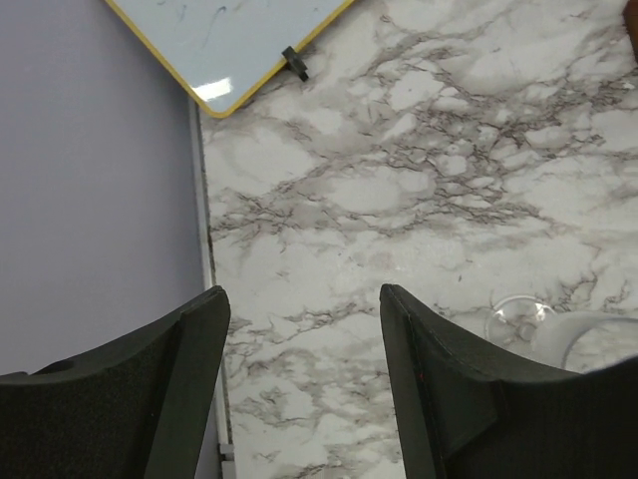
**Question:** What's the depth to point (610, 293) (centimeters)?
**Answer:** 35.3 cm.

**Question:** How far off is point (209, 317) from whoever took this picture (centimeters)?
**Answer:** 12.2 cm.

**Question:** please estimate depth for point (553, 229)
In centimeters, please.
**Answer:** 37.2 cm.

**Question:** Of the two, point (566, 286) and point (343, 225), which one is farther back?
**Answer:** Point (343, 225).

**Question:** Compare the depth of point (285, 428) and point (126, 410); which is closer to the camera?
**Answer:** Point (126, 410).

